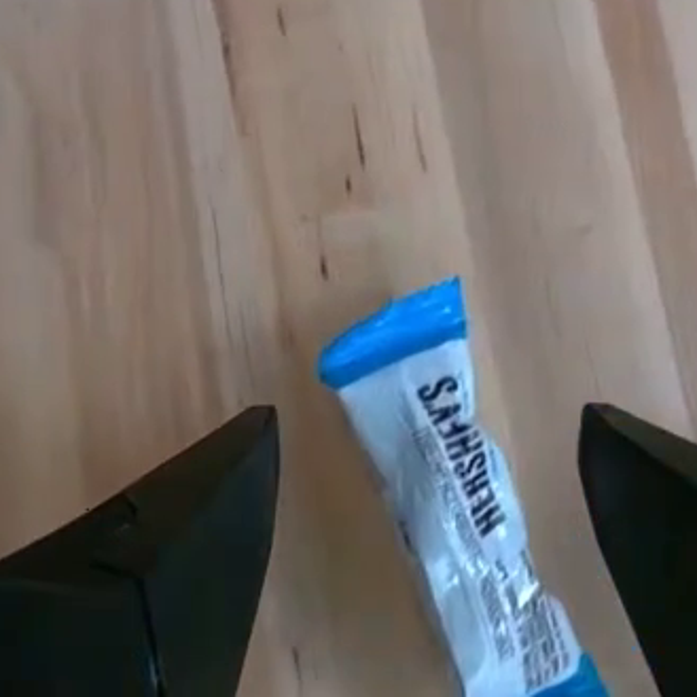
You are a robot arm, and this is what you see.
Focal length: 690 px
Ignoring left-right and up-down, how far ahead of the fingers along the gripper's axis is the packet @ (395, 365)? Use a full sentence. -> The remaining forward travel before the fingers are even with the packet @ (395, 365) is 2.1 centimeters.
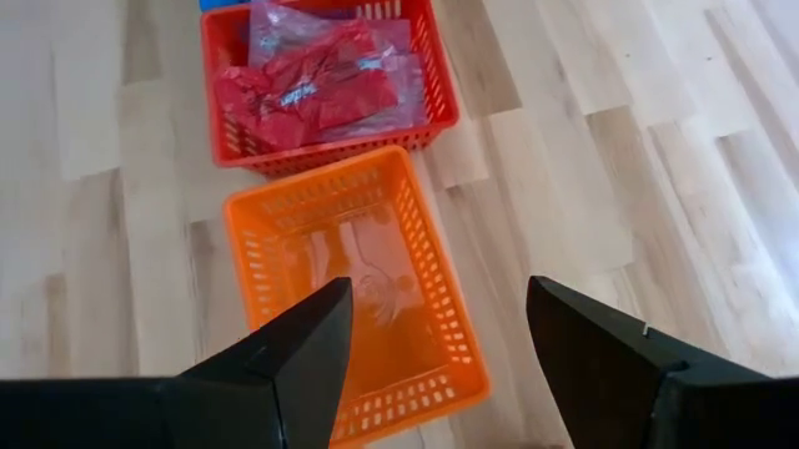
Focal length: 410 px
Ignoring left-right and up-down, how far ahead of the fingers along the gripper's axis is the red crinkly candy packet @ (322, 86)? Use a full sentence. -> The remaining forward travel before the fingers are even with the red crinkly candy packet @ (322, 86) is 18.3 centimeters.
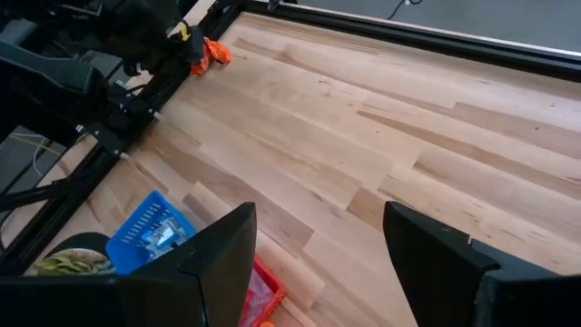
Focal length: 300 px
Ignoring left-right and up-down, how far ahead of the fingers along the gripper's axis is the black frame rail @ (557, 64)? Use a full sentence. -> The remaining forward travel before the fingers are even with the black frame rail @ (557, 64) is 27.7 centimeters.
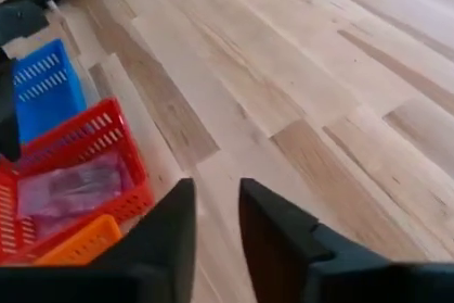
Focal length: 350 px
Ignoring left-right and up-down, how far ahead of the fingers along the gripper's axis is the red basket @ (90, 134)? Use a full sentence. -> The remaining forward travel before the fingers are even with the red basket @ (90, 134) is 24.9 centimeters.
